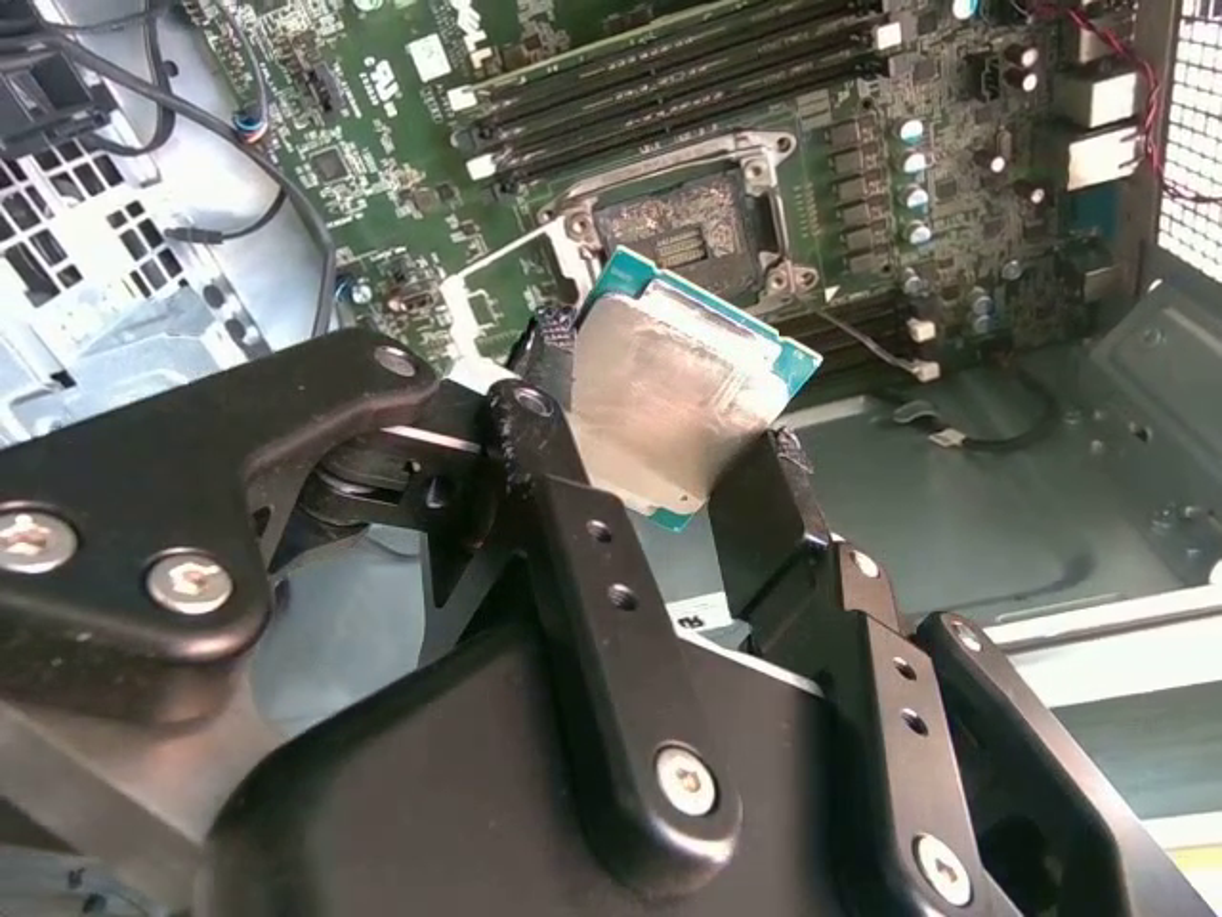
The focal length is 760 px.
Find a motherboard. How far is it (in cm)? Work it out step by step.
Position in the image: (892, 167)
Opposite edges: (300, 185), (1116, 185)
Span in the image = 1116 - 300 = 816 px
Actual span ≈ 31.0 cm
Distance = focal length × actual span / span in the image = 760 × 31.0 / 816 = 28.9 cm
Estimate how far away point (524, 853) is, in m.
0.057
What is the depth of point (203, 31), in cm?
26.6
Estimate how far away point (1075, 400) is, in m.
0.293
